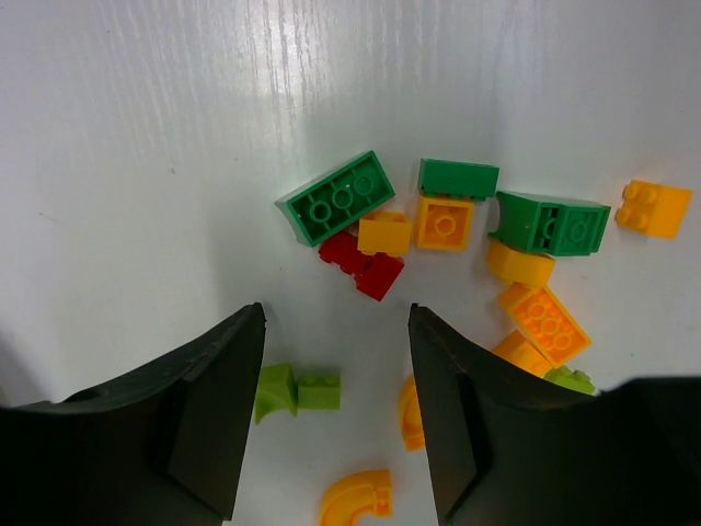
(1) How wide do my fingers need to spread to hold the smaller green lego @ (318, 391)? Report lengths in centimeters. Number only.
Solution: 1.5
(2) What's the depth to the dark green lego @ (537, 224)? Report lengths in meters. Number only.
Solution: 0.128
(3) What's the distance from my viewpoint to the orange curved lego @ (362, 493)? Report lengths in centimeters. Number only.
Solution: 17.5
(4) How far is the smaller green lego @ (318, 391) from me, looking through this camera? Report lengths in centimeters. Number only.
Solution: 15.8
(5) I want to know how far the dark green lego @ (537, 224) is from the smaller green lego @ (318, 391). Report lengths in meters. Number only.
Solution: 0.095
